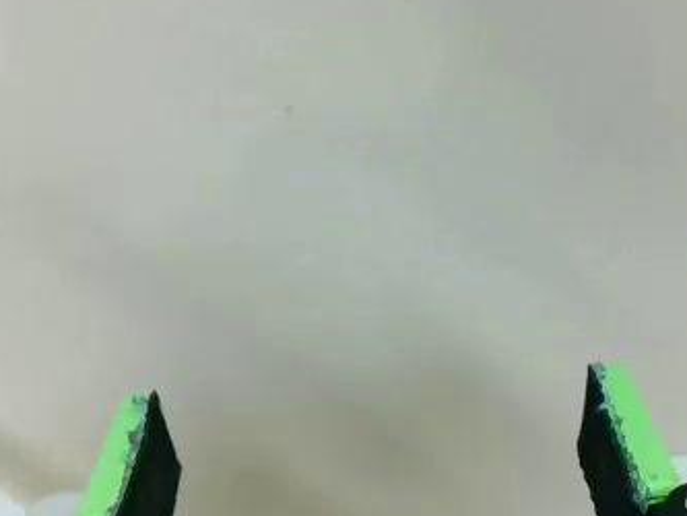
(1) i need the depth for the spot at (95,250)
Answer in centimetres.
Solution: Close to 23.6cm.
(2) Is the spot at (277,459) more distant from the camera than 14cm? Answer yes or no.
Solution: yes
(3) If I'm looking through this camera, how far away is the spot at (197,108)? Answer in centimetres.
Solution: Somewhere near 24.2cm.
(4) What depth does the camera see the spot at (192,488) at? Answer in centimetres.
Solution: The camera is 23.6cm from the spot at (192,488).
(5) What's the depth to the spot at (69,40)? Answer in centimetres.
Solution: The depth is 23.8cm.
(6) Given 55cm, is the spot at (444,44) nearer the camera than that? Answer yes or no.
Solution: yes
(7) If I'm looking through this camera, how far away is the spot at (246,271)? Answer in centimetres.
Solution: Roughly 24.2cm.
